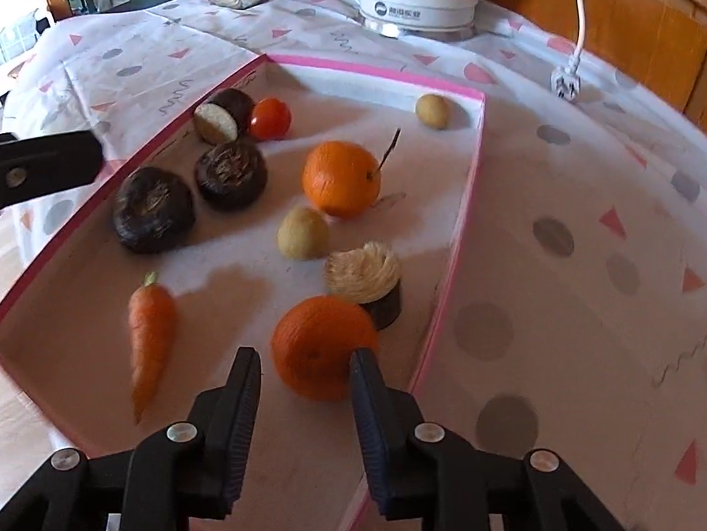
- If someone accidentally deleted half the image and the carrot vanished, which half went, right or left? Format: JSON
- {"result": "left"}
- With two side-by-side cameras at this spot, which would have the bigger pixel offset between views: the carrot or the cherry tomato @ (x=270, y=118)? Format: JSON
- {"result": "the carrot"}
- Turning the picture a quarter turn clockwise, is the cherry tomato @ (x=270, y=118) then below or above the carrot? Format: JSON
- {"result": "below"}
